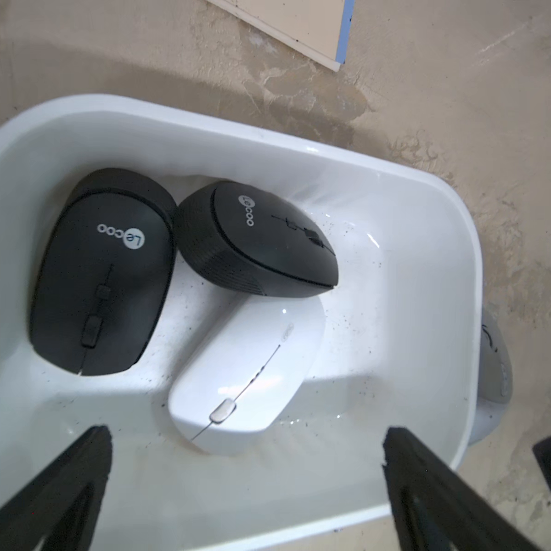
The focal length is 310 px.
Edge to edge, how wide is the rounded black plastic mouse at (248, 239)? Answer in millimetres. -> 55 mm.
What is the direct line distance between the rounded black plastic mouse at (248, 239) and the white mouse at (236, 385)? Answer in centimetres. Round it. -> 7 cm.
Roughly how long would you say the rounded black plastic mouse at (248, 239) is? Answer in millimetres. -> 91 mm.
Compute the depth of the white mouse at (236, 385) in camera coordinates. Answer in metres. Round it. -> 0.16 m.
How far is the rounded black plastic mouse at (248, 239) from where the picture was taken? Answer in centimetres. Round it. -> 15 cm.
